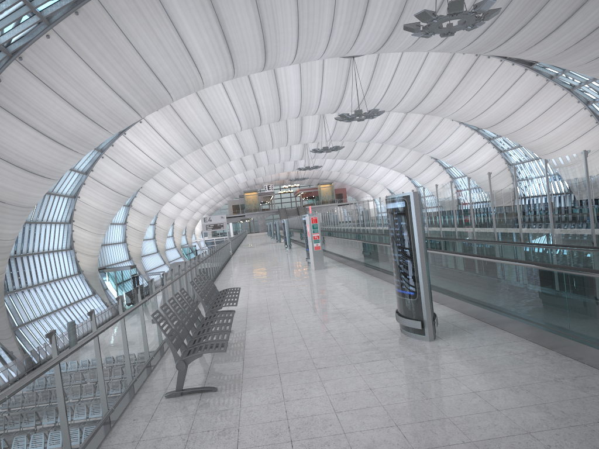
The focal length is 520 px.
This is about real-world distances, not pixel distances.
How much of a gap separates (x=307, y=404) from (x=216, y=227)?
2820cm

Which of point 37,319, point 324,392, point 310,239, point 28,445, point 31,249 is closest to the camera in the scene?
point 28,445

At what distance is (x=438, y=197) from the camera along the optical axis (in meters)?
12.9

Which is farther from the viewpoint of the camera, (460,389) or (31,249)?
(31,249)

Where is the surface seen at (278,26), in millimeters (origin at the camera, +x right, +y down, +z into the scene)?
(-1117, -10362, 27146)

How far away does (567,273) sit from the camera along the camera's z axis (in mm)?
5306

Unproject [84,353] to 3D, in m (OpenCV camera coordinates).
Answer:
(-1.88, 1.13, 4.54)

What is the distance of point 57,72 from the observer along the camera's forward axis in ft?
79.4

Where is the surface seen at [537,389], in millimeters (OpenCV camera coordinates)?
(2057, 1426, 4477)

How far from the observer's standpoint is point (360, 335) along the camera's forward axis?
7.19 metres

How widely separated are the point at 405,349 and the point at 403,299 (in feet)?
2.70

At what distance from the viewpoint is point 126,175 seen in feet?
147

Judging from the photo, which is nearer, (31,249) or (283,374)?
(283,374)

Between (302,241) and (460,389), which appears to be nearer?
(460,389)

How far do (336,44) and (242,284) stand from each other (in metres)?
20.2

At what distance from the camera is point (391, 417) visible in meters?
4.24

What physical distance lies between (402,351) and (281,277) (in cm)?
1012

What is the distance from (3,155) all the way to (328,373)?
25.6m

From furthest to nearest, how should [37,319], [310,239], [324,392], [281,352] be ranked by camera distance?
[37,319] → [310,239] → [281,352] → [324,392]

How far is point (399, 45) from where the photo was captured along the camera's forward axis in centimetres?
3276

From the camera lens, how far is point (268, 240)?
5447 centimetres

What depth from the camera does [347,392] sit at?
4.95 m

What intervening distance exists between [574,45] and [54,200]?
122 feet
